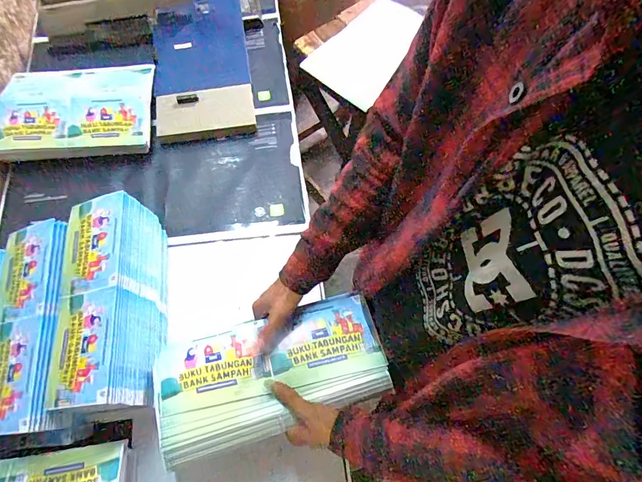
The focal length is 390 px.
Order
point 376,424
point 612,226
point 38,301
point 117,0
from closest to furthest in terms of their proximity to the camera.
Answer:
point 612,226
point 376,424
point 38,301
point 117,0

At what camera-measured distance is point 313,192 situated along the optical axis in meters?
1.523

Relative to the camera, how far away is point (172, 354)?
538 millimetres

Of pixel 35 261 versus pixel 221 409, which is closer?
pixel 221 409

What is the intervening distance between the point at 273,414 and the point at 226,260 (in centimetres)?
32.0

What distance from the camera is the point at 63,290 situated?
0.530 meters

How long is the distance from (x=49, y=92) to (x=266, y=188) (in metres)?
0.500

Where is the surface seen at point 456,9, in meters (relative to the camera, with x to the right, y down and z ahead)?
(0.090, -0.156, 0.276)

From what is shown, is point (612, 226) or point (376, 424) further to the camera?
point (376, 424)

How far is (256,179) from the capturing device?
0.759 meters

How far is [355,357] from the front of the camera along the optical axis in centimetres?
52.9

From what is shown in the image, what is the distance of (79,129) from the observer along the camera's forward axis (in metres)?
0.708

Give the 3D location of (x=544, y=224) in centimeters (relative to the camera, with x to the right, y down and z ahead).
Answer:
(13.7, -1.0, 26.0)

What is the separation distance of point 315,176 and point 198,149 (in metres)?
0.772

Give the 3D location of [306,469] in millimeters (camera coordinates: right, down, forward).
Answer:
(-25, 344, 580)

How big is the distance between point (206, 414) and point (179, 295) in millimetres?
298

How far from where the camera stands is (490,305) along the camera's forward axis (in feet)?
1.041

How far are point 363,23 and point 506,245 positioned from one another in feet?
3.596

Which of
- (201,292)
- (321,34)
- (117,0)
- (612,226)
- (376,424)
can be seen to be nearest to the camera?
(612,226)

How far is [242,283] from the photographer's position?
741 mm

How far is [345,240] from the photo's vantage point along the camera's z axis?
50.9 centimetres

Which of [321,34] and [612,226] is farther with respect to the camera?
[321,34]

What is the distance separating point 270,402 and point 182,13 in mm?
896
